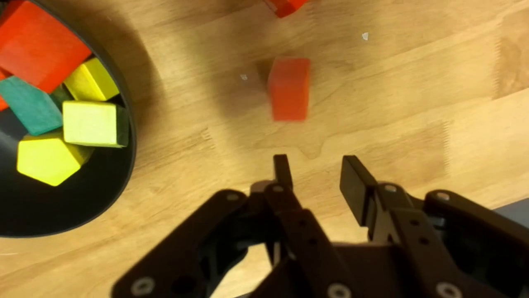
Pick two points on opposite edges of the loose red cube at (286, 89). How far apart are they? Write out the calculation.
Physical size: about 2.9 cm
Edges: (268, 89), (309, 90)
Apparent size = sqrt((309 - 268)^2 + (90 - 89)^2) = 41 px
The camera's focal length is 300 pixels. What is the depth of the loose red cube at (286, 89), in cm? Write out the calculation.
Distance from the camera = focal length * physical size / apparent size = 300 * 2.9 / 41 = 21.2 cm
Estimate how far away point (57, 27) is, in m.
0.176
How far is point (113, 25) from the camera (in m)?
0.222
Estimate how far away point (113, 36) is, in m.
0.226
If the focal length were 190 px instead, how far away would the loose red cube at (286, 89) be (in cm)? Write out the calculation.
Distance from the camera = focal length * physical size / apparent size = 190 * 2.9 / 41 = 13.4 cm
